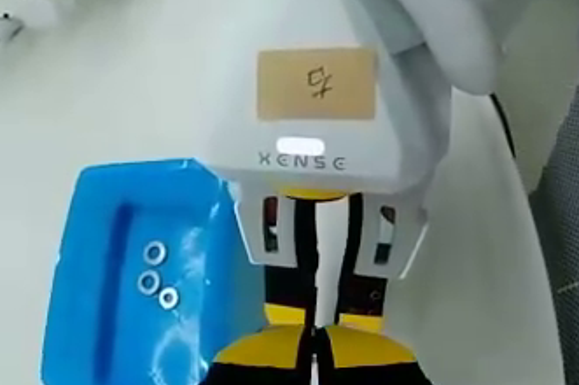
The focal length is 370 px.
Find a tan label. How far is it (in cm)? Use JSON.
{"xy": [301, 83], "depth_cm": 7.8}
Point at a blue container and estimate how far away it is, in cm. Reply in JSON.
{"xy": [132, 357], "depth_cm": 21.2}
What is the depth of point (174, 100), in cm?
34.7
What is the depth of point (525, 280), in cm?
22.6
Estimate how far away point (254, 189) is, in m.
0.16
